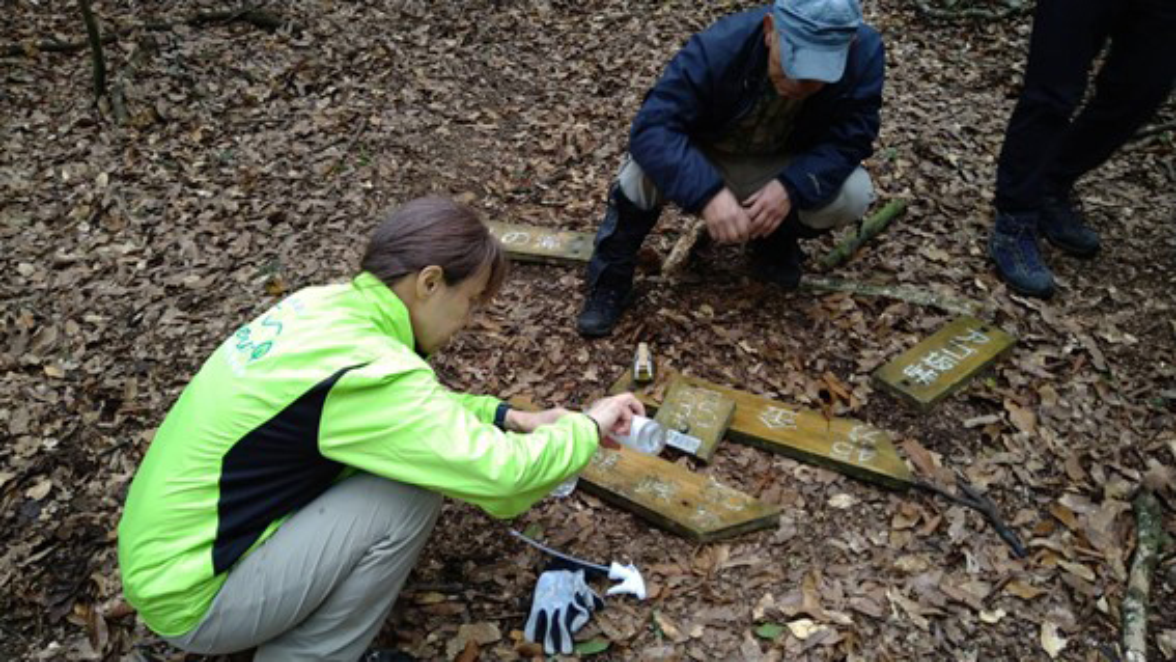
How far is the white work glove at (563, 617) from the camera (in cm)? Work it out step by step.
Edge pixels: (563, 569), (563, 655)
True size ≈ 28.7 cm
Apparent size = 655 - 569 = 86 px
Focal length ≈ 780 px
Distance = focal length · true size / apparent size = 780 · 28.7 / 86 = 260.3 cm
